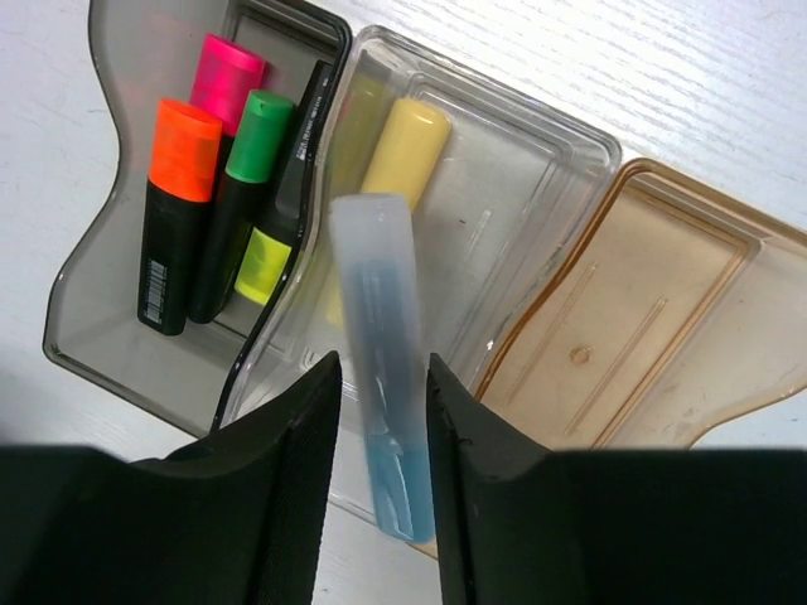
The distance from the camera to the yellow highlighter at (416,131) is 0.184 metres.
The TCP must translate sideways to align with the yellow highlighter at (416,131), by 0.011 metres right.
